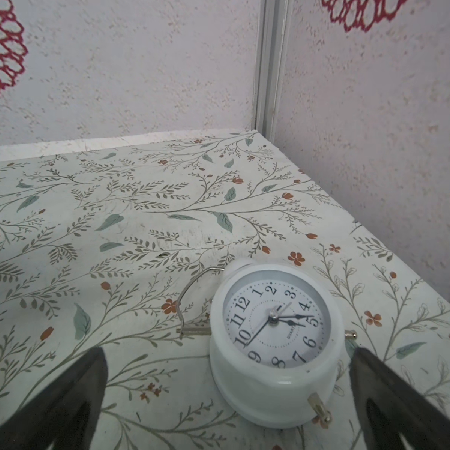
Along the line the hand is pointing, how far ahead of the fingertips does the white alarm clock at pixel x=269, y=339 lie? Give it in cm. Number only.
Answer:
4.5
which way to nudge the arm for the white alarm clock at pixel x=269, y=339, left or right
Answer:
right
